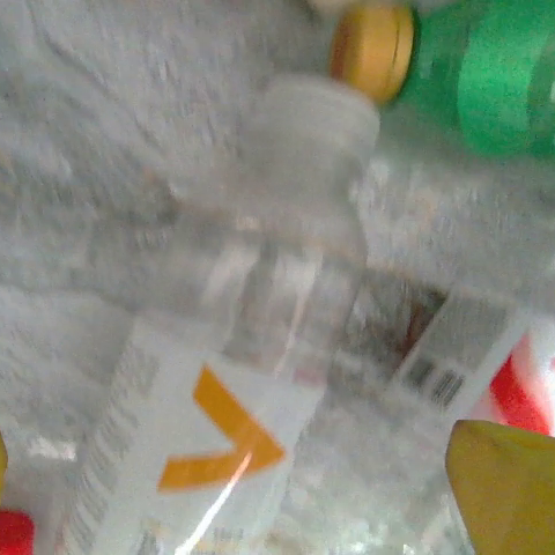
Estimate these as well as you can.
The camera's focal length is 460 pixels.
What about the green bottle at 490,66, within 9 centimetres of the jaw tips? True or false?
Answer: false
